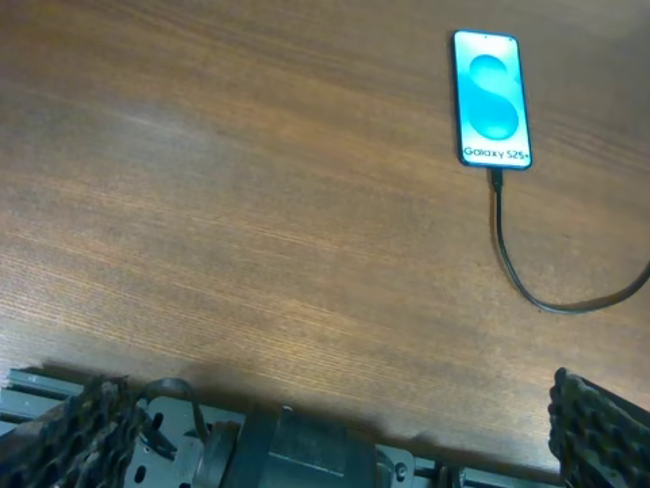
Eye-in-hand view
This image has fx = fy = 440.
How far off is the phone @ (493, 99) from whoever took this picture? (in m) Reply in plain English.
The camera is 0.447 m from the phone @ (493, 99).
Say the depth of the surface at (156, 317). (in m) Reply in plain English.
Looks like 0.362 m.
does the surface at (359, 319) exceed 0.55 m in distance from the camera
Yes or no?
no
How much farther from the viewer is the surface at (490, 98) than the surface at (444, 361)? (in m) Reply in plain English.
Close to 0.069 m.
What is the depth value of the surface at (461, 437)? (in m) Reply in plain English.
That's 0.362 m.
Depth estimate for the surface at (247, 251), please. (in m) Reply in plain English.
That's 0.385 m.
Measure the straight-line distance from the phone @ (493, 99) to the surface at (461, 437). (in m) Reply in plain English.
Straight line: 0.329 m.
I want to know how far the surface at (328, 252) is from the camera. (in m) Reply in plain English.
It's 0.392 m away.
